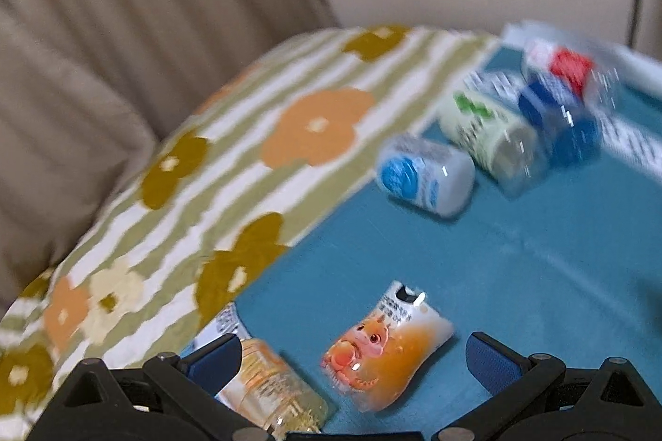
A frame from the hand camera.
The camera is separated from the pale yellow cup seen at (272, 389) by 228 millimeters.
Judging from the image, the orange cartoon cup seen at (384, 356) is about 79 millimeters long.
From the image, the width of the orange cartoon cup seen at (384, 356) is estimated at 51 millimeters.
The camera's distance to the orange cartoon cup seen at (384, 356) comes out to 213 millimeters.
